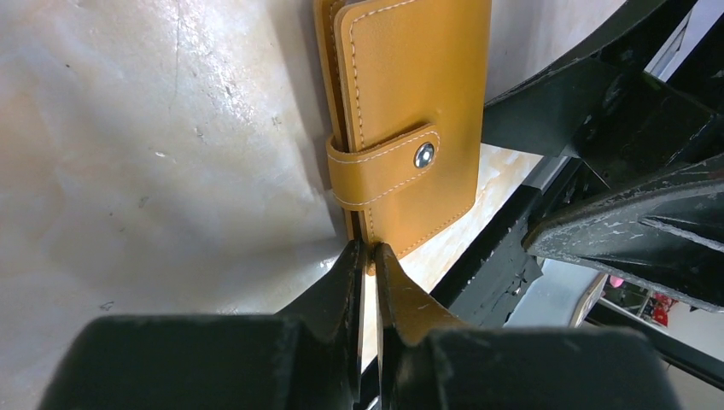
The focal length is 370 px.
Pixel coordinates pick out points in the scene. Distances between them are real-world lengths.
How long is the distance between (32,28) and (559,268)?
0.500 metres

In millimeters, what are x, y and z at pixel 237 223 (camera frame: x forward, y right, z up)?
(111, -39, -6)

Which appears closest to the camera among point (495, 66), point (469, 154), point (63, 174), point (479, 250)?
point (63, 174)

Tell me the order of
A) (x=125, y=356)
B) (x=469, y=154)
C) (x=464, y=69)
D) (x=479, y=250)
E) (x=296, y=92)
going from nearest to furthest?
(x=125, y=356), (x=296, y=92), (x=464, y=69), (x=469, y=154), (x=479, y=250)

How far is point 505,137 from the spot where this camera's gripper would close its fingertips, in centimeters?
9.1

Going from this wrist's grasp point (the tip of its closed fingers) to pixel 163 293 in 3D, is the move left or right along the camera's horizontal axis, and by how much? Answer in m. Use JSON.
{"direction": "left", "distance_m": 0.057}

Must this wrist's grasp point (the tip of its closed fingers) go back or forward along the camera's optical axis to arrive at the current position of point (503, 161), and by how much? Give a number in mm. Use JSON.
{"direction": "forward", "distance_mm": 81}

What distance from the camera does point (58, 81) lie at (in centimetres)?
7.1

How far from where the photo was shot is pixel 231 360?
3.1 centimetres

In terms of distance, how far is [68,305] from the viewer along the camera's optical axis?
0.283ft

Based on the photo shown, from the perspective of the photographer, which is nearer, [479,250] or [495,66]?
[495,66]

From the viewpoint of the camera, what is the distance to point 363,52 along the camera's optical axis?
0.322ft

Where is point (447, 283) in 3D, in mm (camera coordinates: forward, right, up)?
(254, 55, -54)

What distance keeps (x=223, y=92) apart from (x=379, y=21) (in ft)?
0.147

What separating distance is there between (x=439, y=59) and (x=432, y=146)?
0.097ft

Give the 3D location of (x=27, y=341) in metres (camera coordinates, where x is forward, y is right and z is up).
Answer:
(0.083, -0.078, -0.031)

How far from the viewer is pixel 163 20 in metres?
0.080

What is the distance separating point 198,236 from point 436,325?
0.070 m

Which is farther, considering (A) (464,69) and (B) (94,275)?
(A) (464,69)

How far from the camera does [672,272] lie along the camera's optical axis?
13.6cm

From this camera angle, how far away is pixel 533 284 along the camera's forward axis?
0.375m

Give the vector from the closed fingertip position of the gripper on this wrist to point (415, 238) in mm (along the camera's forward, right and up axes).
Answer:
(10, 20, 5)

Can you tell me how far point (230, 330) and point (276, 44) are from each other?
0.286 ft

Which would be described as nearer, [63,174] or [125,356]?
[125,356]

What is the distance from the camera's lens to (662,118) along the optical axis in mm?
162

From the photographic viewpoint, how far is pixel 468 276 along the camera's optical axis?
0.858 ft
